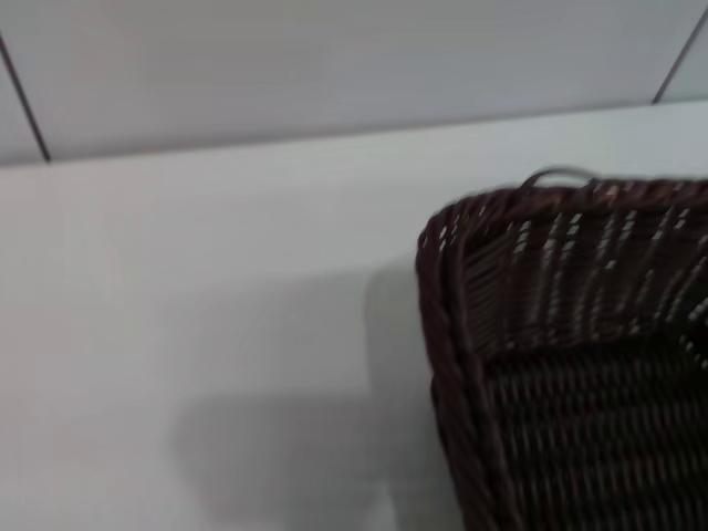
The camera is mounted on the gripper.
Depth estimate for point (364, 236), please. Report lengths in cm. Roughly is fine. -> 40
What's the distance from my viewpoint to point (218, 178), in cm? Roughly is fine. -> 43
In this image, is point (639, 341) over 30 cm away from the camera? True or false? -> True
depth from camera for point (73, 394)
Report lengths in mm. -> 336
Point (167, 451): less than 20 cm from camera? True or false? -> False
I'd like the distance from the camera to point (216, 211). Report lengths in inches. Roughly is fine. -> 16
